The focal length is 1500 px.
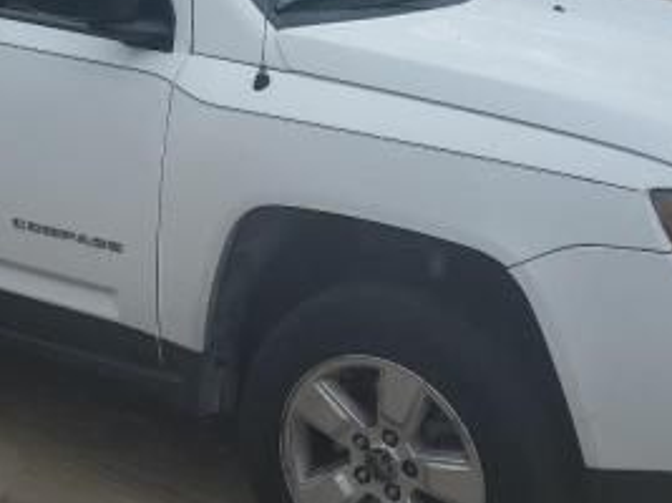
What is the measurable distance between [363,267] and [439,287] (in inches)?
8.3

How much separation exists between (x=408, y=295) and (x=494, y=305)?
0.63 ft

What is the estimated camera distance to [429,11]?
3915 millimetres

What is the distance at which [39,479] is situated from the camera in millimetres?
4294

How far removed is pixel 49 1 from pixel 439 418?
1.39 m

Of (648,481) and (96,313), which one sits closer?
(648,481)

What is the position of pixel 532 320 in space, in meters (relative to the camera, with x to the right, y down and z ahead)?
(0.42, 0.15, 3.30)

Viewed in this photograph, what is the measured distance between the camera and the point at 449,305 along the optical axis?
341cm

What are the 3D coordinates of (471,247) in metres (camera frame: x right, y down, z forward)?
(0.29, -0.01, 3.25)

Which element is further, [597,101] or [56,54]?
[56,54]

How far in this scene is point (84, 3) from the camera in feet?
11.8

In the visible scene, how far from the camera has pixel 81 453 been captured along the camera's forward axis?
448cm

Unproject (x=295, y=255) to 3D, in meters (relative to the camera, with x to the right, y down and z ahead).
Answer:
(-0.10, 0.01, 3.65)

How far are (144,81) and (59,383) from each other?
164cm

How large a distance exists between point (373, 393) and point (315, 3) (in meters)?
1.02

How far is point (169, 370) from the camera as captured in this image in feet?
12.6

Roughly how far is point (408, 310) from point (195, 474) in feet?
4.23

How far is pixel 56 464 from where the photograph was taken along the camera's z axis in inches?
173

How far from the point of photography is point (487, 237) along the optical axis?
322 cm

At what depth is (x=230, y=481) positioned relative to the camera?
437 centimetres
